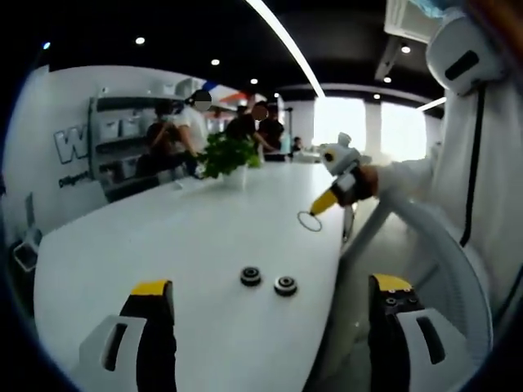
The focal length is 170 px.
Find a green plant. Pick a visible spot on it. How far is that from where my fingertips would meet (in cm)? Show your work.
Where the fingertips would meet: pixel (272, 281), depth ≈ 11.6 cm
Green plant: pixel (225, 154), depth ≈ 86.2 cm
Forward = object depth - fingertip depth = 86.2 - 11.6 = 74.6 cm
Right of the fingertips ≈ -21.9 cm
Down from the fingertips ≈ -29.4 cm
Total distance = sqrt(forward^2 + right^2 + down^2) = sqrt(74.6^2 + (-21.9)^2 + (-29.4)^2) = 83.1 cm
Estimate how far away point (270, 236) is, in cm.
48.7
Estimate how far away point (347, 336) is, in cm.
18.2
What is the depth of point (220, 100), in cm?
340.4
